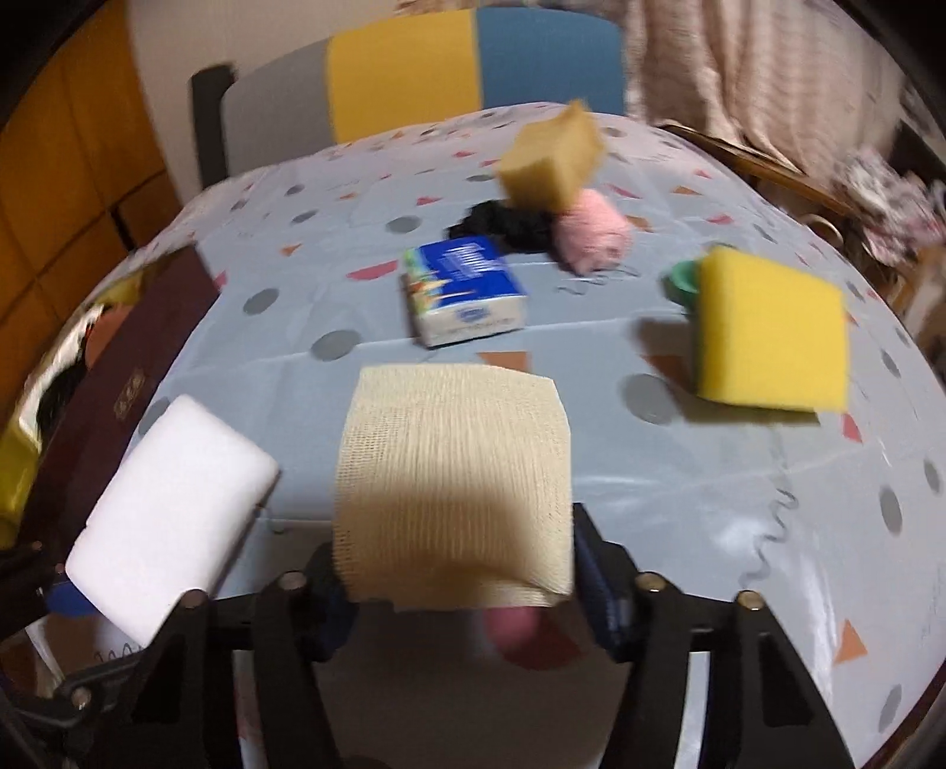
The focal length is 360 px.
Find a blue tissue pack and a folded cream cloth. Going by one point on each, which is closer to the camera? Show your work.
Blue tissue pack: pixel (464, 289), depth: about 17.2 cm
Folded cream cloth: pixel (452, 484), depth: about 8.9 cm
Comparison: 8.9 < 17.2
Answer: folded cream cloth
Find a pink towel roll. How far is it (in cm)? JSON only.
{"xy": [595, 232], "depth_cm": 19.7}
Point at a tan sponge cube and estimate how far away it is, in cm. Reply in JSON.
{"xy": [553, 156], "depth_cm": 18.0}
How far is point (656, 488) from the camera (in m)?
0.127
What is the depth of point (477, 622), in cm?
10.4
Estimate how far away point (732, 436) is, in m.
0.137
